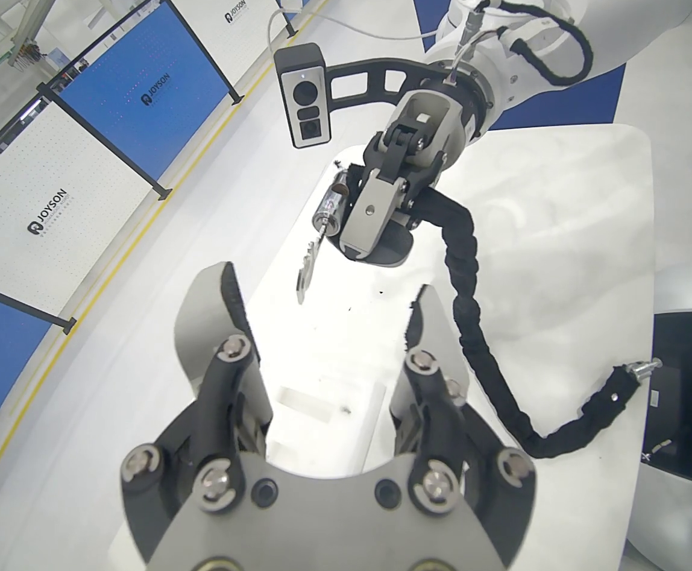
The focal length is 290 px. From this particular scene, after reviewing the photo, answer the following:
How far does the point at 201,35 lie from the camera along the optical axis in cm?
265.1

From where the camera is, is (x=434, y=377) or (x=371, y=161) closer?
(x=434, y=377)

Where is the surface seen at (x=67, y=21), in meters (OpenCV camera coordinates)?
(-2.664, -2.555, 2.312)

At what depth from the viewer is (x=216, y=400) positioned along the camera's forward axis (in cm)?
7.4

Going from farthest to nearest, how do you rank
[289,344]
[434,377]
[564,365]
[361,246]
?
[289,344], [564,365], [361,246], [434,377]

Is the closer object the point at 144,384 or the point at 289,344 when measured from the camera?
the point at 289,344

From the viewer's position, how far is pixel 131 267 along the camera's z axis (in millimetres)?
2208

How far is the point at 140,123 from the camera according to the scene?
238.6 centimetres

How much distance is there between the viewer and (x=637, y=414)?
277mm

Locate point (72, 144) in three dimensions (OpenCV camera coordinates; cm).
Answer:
(-211.3, -109.8, 200.0)

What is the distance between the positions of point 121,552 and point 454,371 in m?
0.636

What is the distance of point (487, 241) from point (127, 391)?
6.147 ft

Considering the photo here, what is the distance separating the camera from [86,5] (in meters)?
2.389

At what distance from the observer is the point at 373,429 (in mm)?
359

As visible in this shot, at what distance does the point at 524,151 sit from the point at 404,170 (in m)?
0.454

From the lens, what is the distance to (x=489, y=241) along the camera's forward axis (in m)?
0.441

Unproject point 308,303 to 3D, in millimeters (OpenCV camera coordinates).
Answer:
(-67, 33, 519)

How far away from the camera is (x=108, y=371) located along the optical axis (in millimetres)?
1633

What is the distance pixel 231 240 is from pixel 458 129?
1.804 m

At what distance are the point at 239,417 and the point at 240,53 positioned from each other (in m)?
4.079

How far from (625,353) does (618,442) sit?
0.311ft

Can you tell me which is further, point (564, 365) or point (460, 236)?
point (564, 365)

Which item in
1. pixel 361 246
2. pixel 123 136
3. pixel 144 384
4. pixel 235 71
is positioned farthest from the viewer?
pixel 235 71
